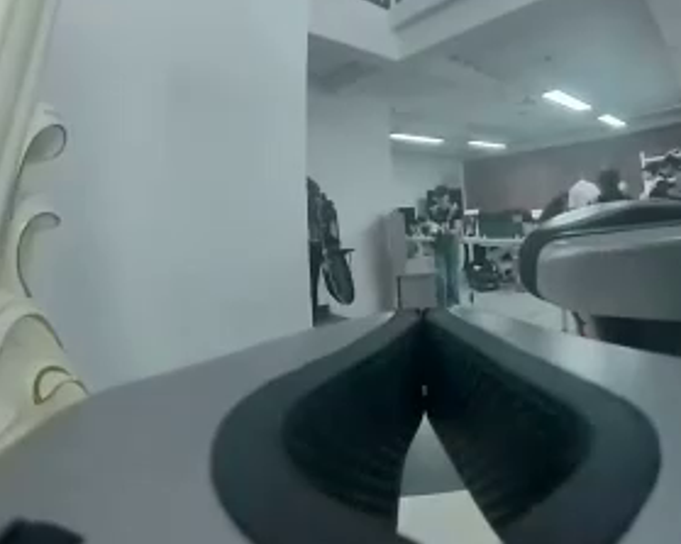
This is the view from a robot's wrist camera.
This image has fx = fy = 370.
Query: Relative to the spot at (252,54), how far back does the spot at (545,125) sit? I need it in centimetres. A rough figure will do. Don't use digits.
Result: three hundred forty centimetres
Query: Nearer to camera: the spot at (428,93), or the spot at (137,35)?
Result: the spot at (137,35)
Query: What distance is the spot at (374,286) from the camera at? I need it in centimetres. A rough figure will do. Don't use digits.
Result: four hundred twenty-nine centimetres
